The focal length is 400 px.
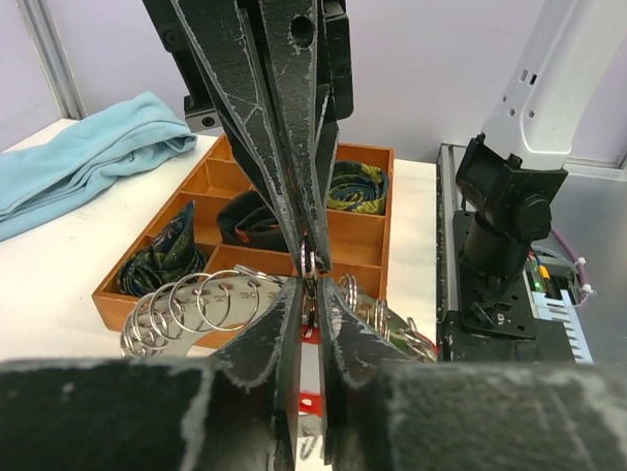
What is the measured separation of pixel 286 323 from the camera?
0.100m

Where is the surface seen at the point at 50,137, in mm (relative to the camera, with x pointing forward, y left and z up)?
(713, 470, 174)

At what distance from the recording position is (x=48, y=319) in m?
0.395

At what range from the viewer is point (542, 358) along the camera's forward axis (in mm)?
361

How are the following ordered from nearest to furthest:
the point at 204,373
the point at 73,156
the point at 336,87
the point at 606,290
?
the point at 204,373 → the point at 336,87 → the point at 606,290 → the point at 73,156

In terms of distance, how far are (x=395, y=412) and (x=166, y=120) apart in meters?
0.674

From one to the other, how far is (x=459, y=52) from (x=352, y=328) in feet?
2.043

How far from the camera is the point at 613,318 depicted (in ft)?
1.315

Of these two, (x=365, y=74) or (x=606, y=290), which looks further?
(x=365, y=74)

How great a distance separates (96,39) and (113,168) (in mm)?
309

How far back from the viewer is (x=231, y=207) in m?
0.415

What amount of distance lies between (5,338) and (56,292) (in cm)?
6.1

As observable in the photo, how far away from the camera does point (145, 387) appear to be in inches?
1.31

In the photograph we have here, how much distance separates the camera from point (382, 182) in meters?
0.502

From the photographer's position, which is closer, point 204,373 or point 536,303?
point 204,373

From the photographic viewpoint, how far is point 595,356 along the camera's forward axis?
0.366 meters

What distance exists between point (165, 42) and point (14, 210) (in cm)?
47.3

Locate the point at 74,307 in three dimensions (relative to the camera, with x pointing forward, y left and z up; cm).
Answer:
(40.8, 24.3, -7.3)

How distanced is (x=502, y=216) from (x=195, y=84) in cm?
29.5

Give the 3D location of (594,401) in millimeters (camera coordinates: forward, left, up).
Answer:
(32, -23, -13)

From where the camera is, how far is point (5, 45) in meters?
0.665

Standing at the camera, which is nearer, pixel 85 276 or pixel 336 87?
pixel 336 87

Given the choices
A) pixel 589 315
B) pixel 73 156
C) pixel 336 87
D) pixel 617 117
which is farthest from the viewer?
pixel 617 117
